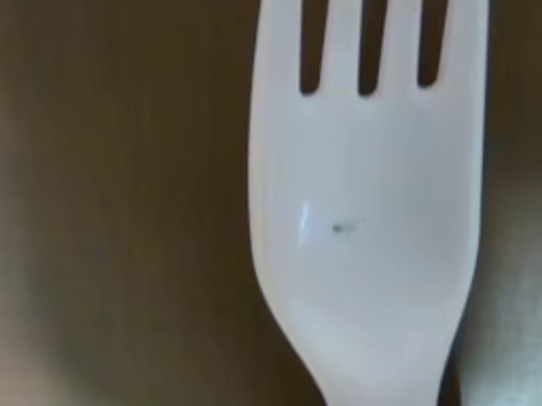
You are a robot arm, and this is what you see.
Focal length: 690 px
Question: What's the straight distance from the spot at (x=106, y=362) over to the spot at (x=337, y=94) (inches)?
Answer: 1.8 inches.

Question: What distance separates the spot at (x=206, y=32) from the camera (inches)?
Answer: 3.0 inches.

Question: Estimate depth: the spot at (x=138, y=66). (in inches)
Answer: 3.1 inches.

Question: Please tell me the depth of the spot at (x=214, y=32) as seen from the camera. (in inches)
Answer: 3.0 inches.

Question: What's the z-distance of the spot at (x=337, y=94) from the camera (inches)?
Answer: 2.9 inches.

Question: Work out how far the spot at (x=106, y=362) is from the camera's viewpoint. (in inches)
Answer: 3.6 inches.

Question: Distance of the spot at (x=350, y=182) from the lens (inches)?
Answer: 3.0 inches.

